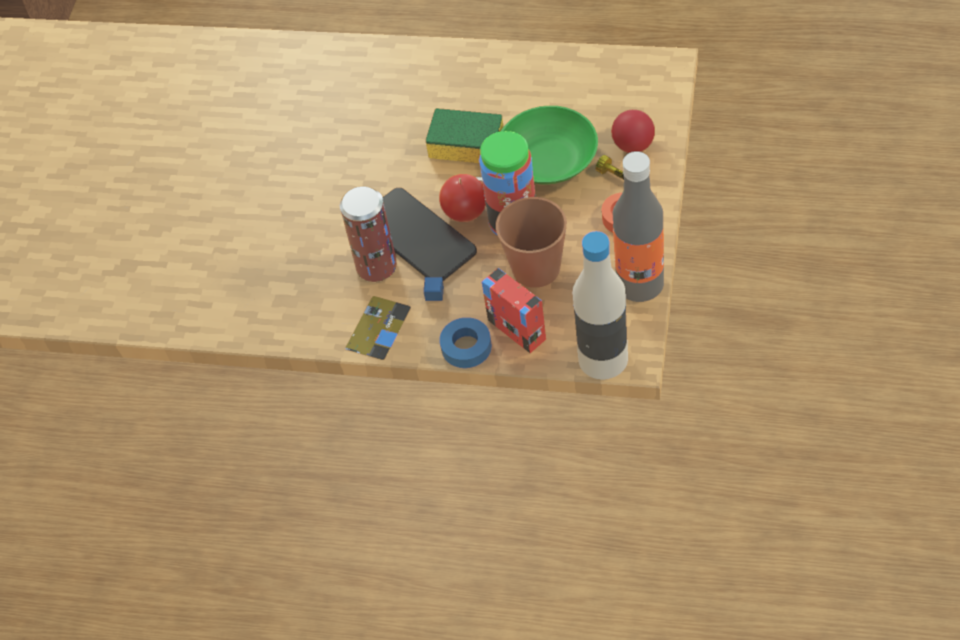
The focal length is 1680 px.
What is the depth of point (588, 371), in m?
2.018
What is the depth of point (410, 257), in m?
2.145
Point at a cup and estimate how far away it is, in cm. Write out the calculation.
Location: (533, 233)
Edges: (521, 199), (553, 280)
Size in the image = √((553 − 521)² + (280 − 199)²) = 87 px
Physical size ≈ 10.8 cm
Distance from the camera = focal length × physical size / size in the image = 1680 × 10.8 / 87 = 208.6 cm
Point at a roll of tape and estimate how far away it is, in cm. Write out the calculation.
Location: (468, 354)
Edges: (441, 347), (490, 337)
Size in the image = √((490 − 441)² + (347 − 337)²) = 50 px
Physical size ≈ 6.1 cm
Distance from the camera = focal length × physical size / size in the image = 1680 × 6.1 / 50 = 205.0 cm
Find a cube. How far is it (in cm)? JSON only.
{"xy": [433, 289], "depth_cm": 209.5}
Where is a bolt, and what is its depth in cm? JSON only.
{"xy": [607, 167], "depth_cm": 219.0}
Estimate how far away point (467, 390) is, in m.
3.138
